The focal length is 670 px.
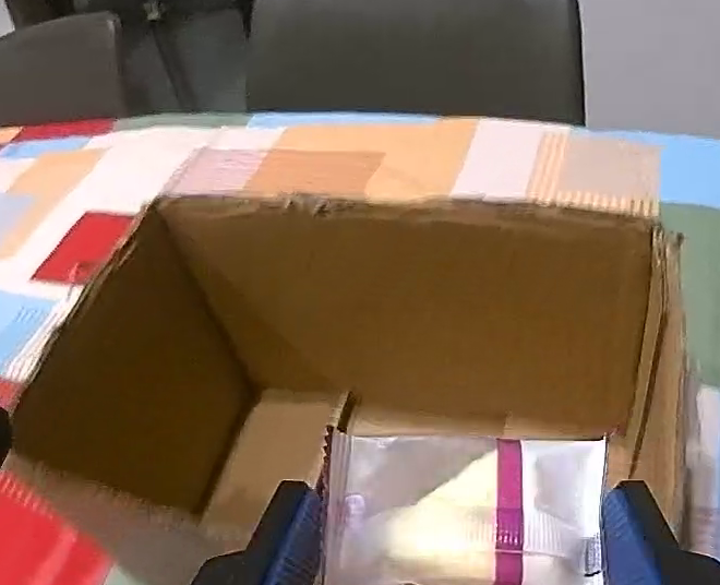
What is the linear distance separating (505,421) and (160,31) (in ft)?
5.74

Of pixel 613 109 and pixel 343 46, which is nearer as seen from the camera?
pixel 343 46

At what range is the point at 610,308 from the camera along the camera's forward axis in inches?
10.49

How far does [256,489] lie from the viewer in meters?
0.35

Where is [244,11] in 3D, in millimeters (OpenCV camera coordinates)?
(-306, -701, 1578)

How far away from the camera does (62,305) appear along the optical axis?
20.87 inches

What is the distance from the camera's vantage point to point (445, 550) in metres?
0.11

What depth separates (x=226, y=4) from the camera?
1652mm

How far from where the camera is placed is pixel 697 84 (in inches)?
47.37

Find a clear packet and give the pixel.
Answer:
[431,491]

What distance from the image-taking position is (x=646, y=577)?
0.08m

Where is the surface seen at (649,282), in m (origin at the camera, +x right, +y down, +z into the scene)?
(0.114, -0.005, 0.249)

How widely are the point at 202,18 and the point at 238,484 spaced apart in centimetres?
163.6

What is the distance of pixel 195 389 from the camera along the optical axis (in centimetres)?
35.3

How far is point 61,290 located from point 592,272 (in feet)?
1.50

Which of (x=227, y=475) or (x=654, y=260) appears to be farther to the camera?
(x=227, y=475)

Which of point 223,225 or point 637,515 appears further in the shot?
point 223,225
